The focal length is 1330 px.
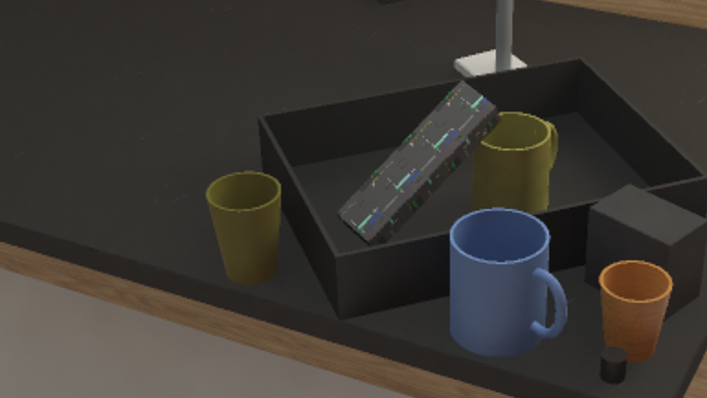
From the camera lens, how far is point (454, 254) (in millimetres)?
1205

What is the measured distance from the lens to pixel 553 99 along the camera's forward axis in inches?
63.07

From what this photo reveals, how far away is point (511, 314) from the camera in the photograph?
120.7 centimetres

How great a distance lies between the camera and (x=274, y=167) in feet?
4.785

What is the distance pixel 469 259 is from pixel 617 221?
6.55 inches

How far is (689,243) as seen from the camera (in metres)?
1.241

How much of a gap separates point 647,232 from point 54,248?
2.081ft

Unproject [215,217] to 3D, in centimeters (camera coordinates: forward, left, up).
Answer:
(130.8, 13.5, -1.8)

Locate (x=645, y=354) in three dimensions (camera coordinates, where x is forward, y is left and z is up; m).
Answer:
(1.214, -0.269, -0.144)

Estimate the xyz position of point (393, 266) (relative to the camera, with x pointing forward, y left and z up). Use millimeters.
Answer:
(1277, -39, -66)

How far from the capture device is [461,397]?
7.833 ft

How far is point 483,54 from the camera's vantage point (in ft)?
5.707

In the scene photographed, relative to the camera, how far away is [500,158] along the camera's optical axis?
4.444ft

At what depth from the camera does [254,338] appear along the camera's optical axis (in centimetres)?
258.1
